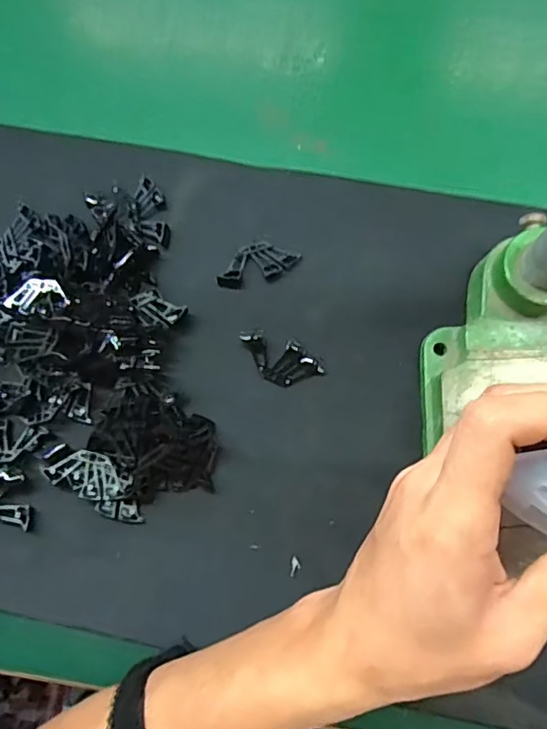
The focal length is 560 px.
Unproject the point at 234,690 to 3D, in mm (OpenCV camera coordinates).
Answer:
(-16, 134, 231)

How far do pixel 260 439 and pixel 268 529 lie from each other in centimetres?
5.1

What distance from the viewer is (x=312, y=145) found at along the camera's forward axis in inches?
15.07

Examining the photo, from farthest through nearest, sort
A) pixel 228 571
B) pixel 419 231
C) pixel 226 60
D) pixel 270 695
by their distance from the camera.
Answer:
pixel 226 60
pixel 419 231
pixel 228 571
pixel 270 695

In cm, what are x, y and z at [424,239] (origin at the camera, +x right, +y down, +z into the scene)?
(9.5, -7.9, 34.9)

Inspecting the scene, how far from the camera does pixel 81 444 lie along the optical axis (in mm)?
335

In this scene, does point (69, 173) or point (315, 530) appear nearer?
point (315, 530)

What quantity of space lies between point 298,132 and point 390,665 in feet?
1.088

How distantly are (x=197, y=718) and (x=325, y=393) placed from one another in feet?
0.575

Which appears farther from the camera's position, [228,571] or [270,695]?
[228,571]

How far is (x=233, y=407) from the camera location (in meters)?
0.334

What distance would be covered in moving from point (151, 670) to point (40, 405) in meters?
0.160

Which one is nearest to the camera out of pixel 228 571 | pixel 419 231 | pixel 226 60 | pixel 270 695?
pixel 270 695

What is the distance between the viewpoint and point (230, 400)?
1.097 feet

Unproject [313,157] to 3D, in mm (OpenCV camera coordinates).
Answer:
(27, -141, 377)

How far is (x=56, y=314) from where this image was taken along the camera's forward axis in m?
0.332

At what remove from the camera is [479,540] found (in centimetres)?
18.1

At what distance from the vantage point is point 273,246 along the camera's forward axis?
1.162 ft

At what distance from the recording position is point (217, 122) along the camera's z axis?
1.318 feet

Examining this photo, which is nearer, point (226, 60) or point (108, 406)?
point (108, 406)

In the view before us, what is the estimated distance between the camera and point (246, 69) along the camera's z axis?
408 mm

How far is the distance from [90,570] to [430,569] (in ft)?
0.700

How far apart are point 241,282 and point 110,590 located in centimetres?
19.6
